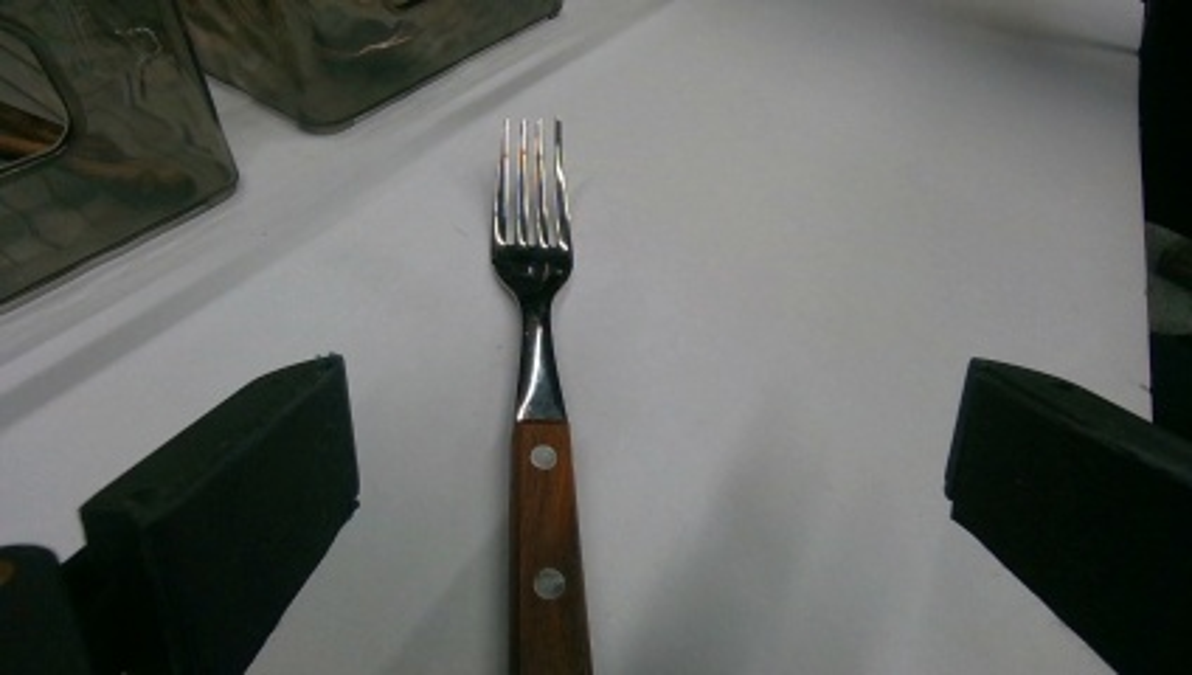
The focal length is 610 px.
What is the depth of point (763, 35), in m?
0.309
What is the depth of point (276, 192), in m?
0.188
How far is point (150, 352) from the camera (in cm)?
14.7
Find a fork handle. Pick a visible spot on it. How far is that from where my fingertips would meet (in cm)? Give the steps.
Where the fingertips would meet: pixel (647, 377), depth ≈ 11.4 cm
Fork handle: pixel (549, 622), depth ≈ 11.3 cm
Forward = object depth − fingertip depth = 11.3 − 11.4 = -0.1 cm
Right of the fingertips ≈ -1.8 cm
Down from the fingertips ≈ 4.5 cm
Distance = √(forward² + right² + down²) = √((-0.1)² + (-1.8)² + 4.5²) = 4.8 cm
